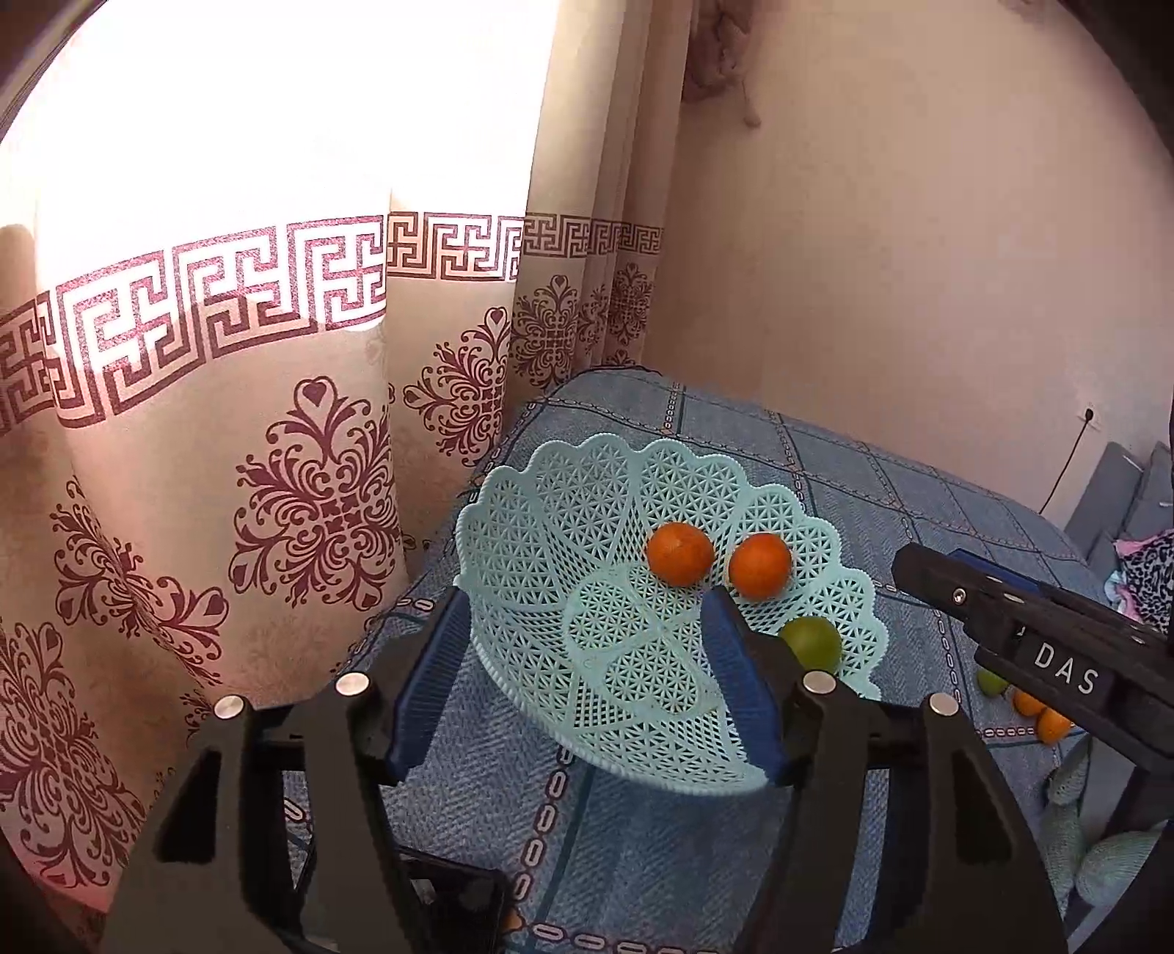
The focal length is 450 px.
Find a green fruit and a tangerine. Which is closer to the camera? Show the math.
Green fruit: pixel (813, 637), depth ~ 18.4 cm
Tangerine: pixel (679, 551), depth ~ 23.6 cm
Comparison: 18.4 < 23.6
Closer to the camera: green fruit
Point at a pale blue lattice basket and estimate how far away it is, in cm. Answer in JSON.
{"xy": [593, 647], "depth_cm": 21.3}
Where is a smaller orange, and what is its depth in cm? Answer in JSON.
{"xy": [760, 564], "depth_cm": 21.6}
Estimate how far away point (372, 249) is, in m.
0.160
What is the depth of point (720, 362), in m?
1.089
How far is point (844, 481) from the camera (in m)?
0.394
